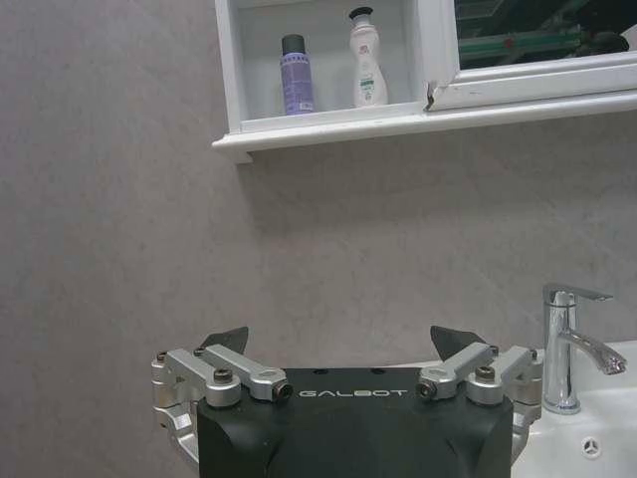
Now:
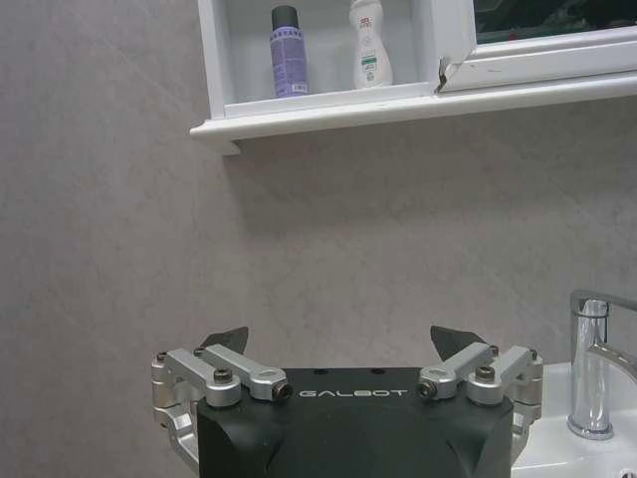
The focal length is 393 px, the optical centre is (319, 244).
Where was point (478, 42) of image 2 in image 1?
[461, 68]
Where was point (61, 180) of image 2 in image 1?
[91, 185]
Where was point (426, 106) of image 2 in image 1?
[416, 123]
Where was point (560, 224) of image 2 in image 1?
[537, 226]
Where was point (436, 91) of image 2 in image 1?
[425, 110]
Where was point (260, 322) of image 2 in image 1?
[268, 314]
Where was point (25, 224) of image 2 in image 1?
[58, 225]
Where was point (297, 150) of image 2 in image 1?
[303, 160]
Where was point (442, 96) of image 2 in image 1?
[430, 114]
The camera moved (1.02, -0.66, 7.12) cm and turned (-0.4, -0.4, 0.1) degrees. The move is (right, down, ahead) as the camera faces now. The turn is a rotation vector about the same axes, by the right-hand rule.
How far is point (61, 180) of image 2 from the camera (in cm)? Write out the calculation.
Match in image 1: (91, 185)
Lens distortion: small
Corrected for the turn = (91, 185) rotated by (0.4, 0.4, -0.1) degrees = (94, 183)
Disparity in x = 94 − 61 = 33 px
Pixels from centre = 94 − 319 = -225 px
Depth = (focal length × move right − pixels from centre × move ahead) ÷ disparity = (393 × 1.02 − (-225) × 7.12) ÷ 33 = (400.86 − (-1602)) ÷ 33 = 2002.86 ÷ 33 = 60.7 cm
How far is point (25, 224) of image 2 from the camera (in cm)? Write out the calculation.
Match in image 1: (58, 225)
Lens distortion: small
Corrected for the turn = (58, 225) rotated by (0.4, 0.4, -0.1) degrees = (62, 223)
Disparity in x = 62 − 25 = 37 px
Pixels from centre = 62 − 319 = -257 px
Depth = (focal length × move right − pixels from centre × move ahead) ÷ disparity = (393 × 1.02 − (-257) × 7.12) ÷ 37 = (400.86 − (-1829.84)) ÷ 37 = 2230.7 ÷ 37 = 60.3 cm
